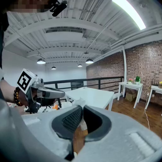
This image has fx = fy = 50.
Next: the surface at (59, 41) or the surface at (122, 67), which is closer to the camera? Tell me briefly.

the surface at (59, 41)

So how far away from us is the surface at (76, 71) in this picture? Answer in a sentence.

I'd estimate 6.20 m.

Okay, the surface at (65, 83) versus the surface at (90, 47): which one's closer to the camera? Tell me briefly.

The surface at (90, 47), I think.

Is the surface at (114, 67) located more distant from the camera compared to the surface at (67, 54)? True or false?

false

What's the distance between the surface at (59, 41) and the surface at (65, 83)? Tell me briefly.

Approximately 4.82 m.

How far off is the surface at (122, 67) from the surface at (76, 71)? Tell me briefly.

Around 5.06 m.

